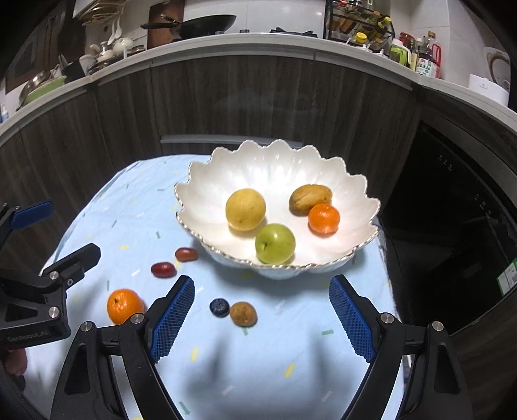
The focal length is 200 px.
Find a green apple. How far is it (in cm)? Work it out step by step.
Pixel: (275, 244)
Edge pixels: (255, 243), (295, 243)
Apparent span = 295 - 255 = 40 px
Physical span ~ 4.6 cm
Depth = focal length * physical span / apparent span = 200 * 4.6 / 40 = 23.0 cm
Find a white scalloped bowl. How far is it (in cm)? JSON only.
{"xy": [275, 169], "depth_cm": 37.2}
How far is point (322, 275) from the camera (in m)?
0.24
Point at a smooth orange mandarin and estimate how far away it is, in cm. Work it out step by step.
Pixel: (323, 216)
Edge pixels: (308, 218), (340, 218)
Apparent span = 340 - 308 = 32 px
Physical span ~ 4.5 cm
Depth = focal length * physical span / apparent span = 200 * 4.5 / 32 = 28.1 cm
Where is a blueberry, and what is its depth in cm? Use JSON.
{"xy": [219, 307], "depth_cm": 19.8}
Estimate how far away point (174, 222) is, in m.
0.30
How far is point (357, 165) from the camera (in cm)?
68.5
